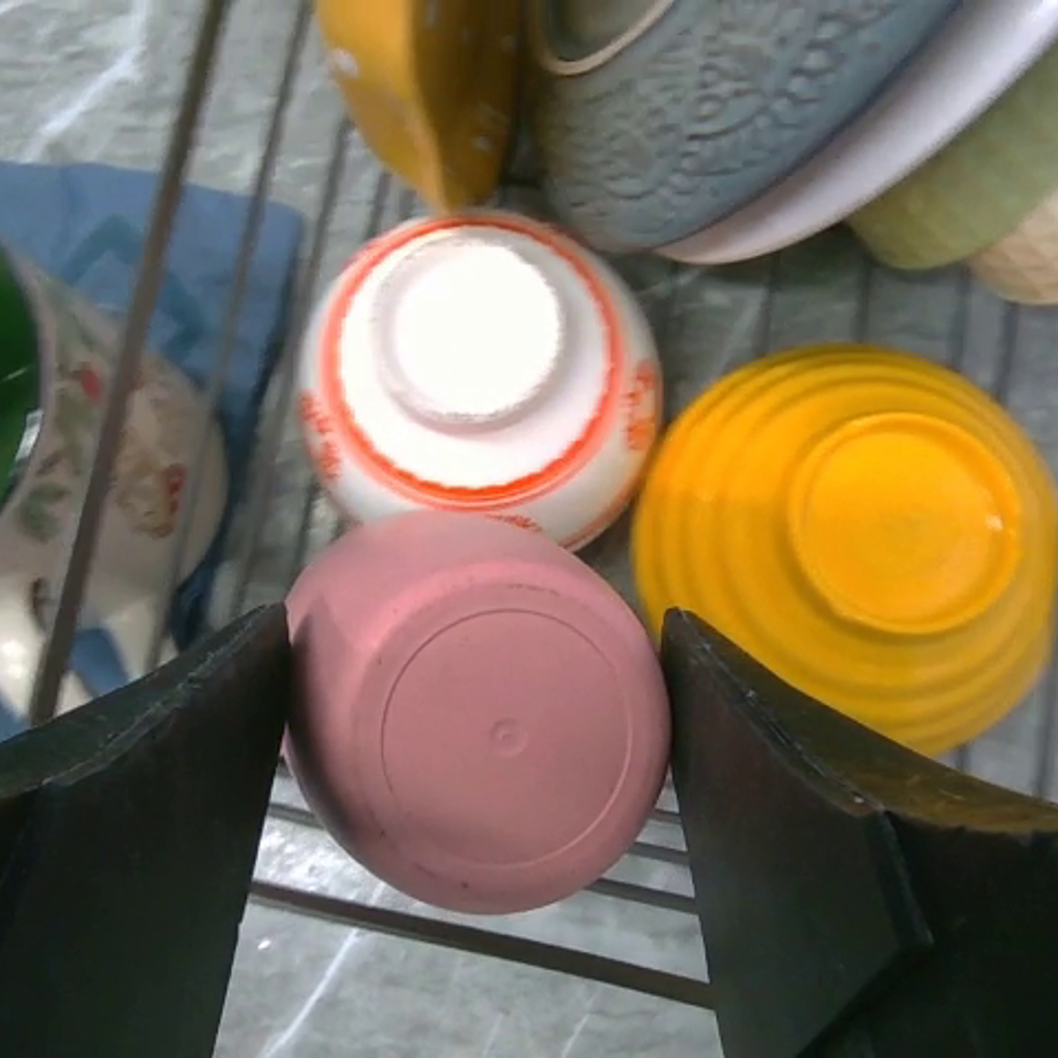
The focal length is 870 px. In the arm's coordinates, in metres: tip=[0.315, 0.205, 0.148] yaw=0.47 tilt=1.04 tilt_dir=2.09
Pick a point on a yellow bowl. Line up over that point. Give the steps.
Yellow bowl: at (851, 512)
Where the gripper would land: (473, 631)
Error right in the image ≈ 0.086 m
Error up in the image ≈ 0.032 m
Image right, in the arm's axes = (cos(yaw), sin(yaw)) = (cos(0.47), sin(0.47)) = (0.892, 0.453)
Image up, in the arm's axes = (-sin(yaw), cos(yaw)) = (-0.453, 0.892)
Move = error right · image right + error up · image up = 0.086 · (0.892, 0.453) + 0.032 · (-0.453, 0.892) = (0.062, 0.068) m
Goal = tip + move = (0.315, 0.205) + (0.062, 0.068) = (0.377, 0.273) m
Length of the move = √(0.062² + 0.068²) = 0.092 m
Lined up before moving (within 0.02 m)? 0.092 ≥ 0.02, so no
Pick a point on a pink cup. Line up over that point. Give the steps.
Pink cup: at (479, 739)
Where the gripper would land: (473, 631)
Error right in the image ≈ 0.004 m
Error up in the image ≈ -0.017 m
Image right, in the arm's axes = (cos(yaw), sin(yaw)) = (cos(0.47), sin(0.47)) = (0.892, 0.453)
Image up, in the arm's axes = (-sin(yaw), cos(yaw)) = (-0.453, 0.892)
Move = error right · image right + error up · image up = 0.004 · (0.892, 0.453) + (-0.017) · (-0.453, 0.892) = (0.011, -0.013) m
Goal = tip + move = (0.315, 0.205) + (0.011, -0.013) = (0.326, 0.192) m
Length of the move = √(0.011² + (-0.013)²) = 0.017 m
Lined up before moving (within 0.02 m)? 0.017 < 0.02, so yes
